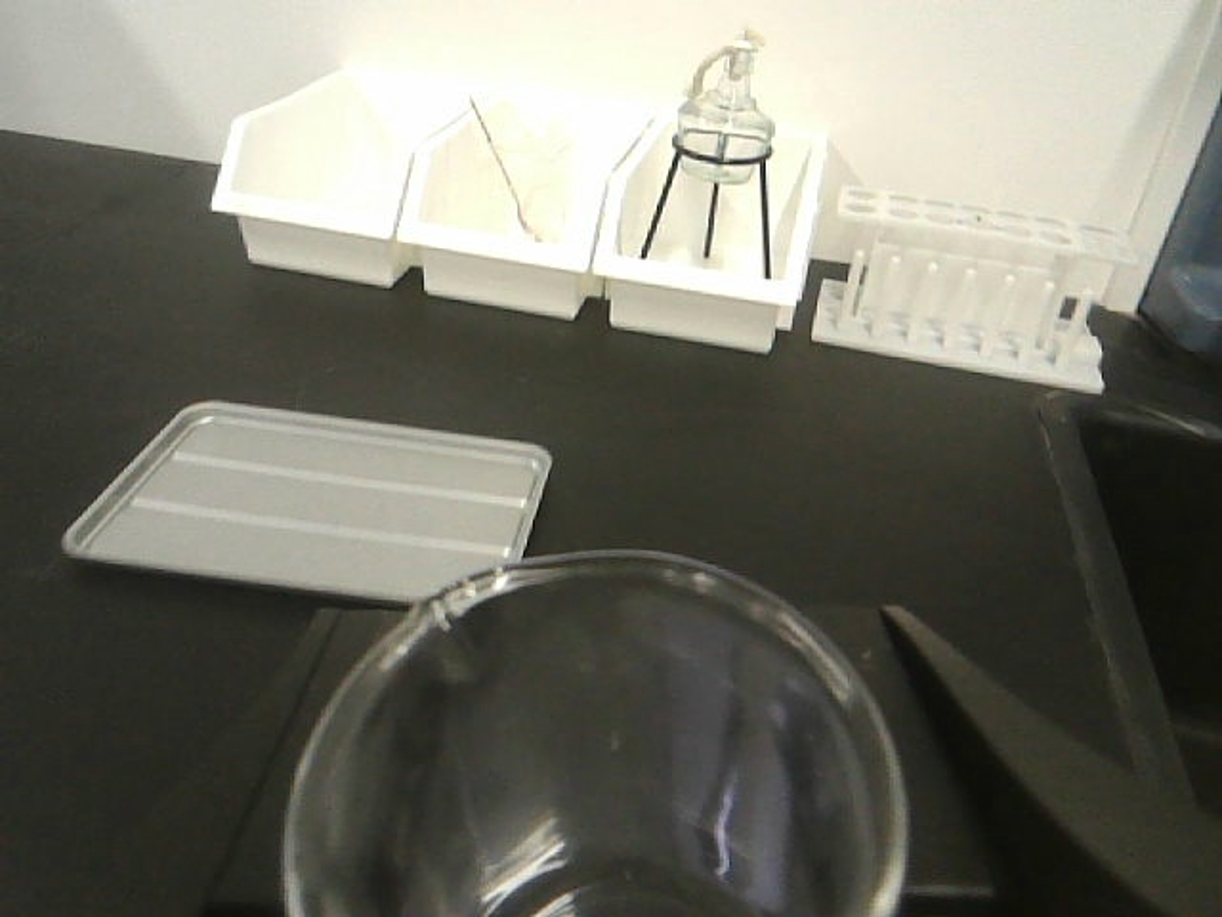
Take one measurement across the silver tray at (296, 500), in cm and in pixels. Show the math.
Real size: about 23.3 cm
Opposite edges: (118, 476), (527, 532)
Size in pixels = sqrt((527 - 118)^2 + (532 - 476)^2) = 413 px
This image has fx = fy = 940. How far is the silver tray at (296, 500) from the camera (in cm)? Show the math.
Depth = focal length * real size / size in pixels = 940 * 23.3 / 413 = 53.0 cm
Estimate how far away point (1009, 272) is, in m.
0.727
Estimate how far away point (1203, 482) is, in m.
0.690
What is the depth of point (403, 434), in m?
0.600
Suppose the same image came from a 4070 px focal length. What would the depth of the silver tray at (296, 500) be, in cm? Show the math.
Depth = focal length * real size / size in pixels = 4070 * 23.3 / 413 = 229.6 cm
